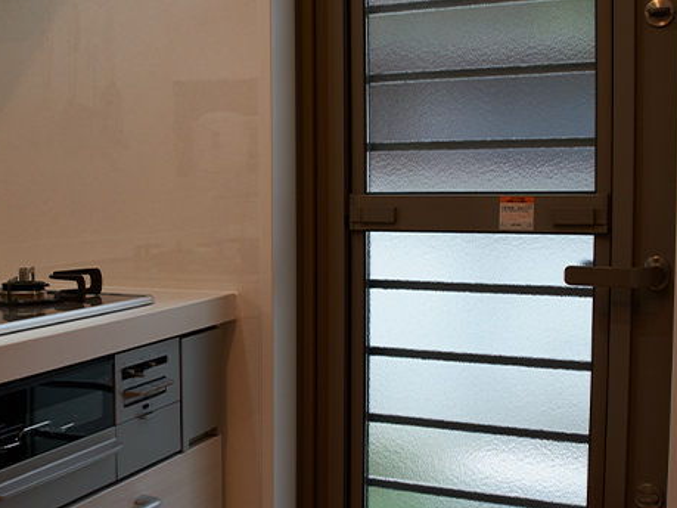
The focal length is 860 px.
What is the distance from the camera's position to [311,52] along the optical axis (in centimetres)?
169

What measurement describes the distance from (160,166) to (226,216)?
0.17m

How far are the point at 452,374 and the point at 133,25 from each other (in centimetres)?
92

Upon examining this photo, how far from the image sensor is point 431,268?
5.47 ft

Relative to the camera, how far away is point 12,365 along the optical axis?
1045mm

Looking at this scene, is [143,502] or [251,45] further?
[251,45]

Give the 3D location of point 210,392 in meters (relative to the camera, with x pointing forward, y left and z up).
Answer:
(1.58, 0.24, -0.26)

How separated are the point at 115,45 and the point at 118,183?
0.92 ft

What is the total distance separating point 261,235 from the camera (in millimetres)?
1595

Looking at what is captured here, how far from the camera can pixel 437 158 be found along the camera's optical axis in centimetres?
164

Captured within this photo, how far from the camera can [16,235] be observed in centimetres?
177

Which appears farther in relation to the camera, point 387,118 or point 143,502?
point 387,118

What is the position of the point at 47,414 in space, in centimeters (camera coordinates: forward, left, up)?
(113, 39, -22)

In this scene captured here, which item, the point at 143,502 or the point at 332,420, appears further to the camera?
the point at 332,420

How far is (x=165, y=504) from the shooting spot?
1420mm

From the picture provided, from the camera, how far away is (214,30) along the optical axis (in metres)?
1.61

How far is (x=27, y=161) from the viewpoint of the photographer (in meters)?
1.75

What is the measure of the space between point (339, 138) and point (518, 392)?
57 cm

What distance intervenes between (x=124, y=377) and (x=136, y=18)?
2.50 ft

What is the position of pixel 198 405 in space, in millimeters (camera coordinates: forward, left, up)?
(1533, 253, -273)

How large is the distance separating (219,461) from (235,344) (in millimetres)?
222
